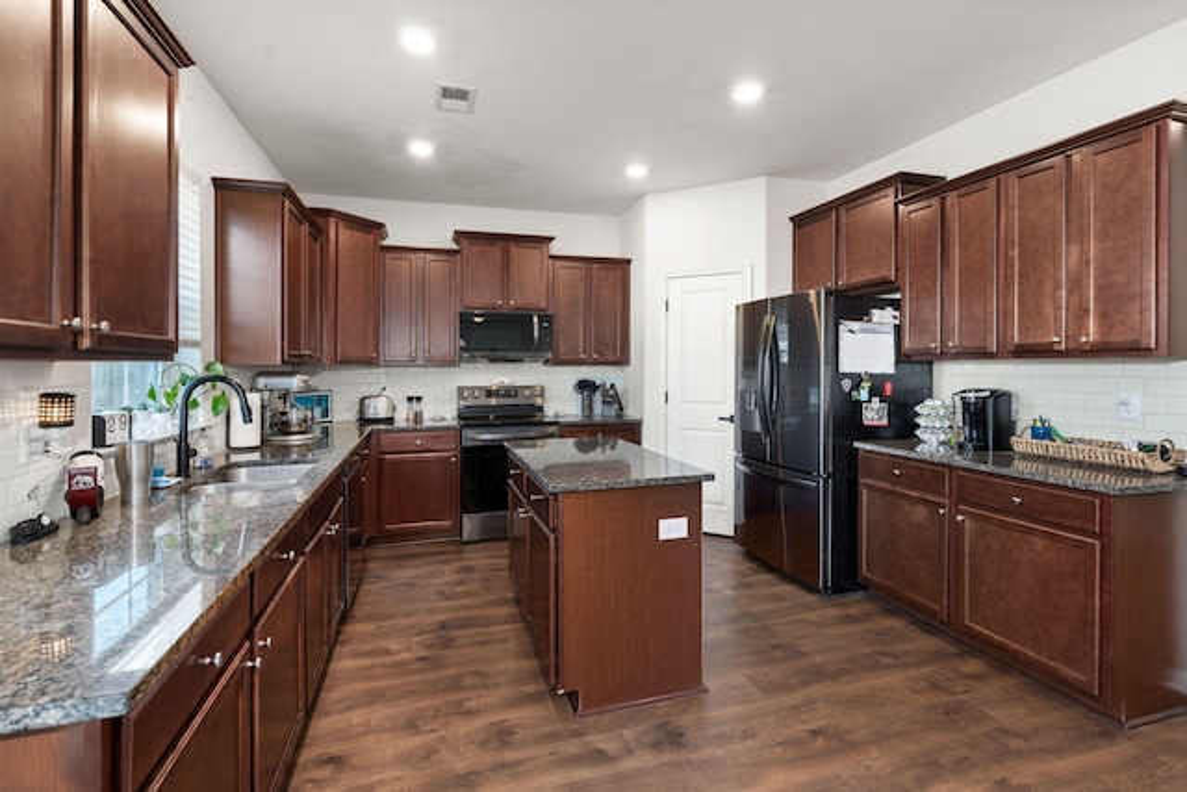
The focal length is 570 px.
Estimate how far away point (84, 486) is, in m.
1.643
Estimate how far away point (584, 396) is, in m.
5.191
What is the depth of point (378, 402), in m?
4.658
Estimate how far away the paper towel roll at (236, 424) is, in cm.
308.7
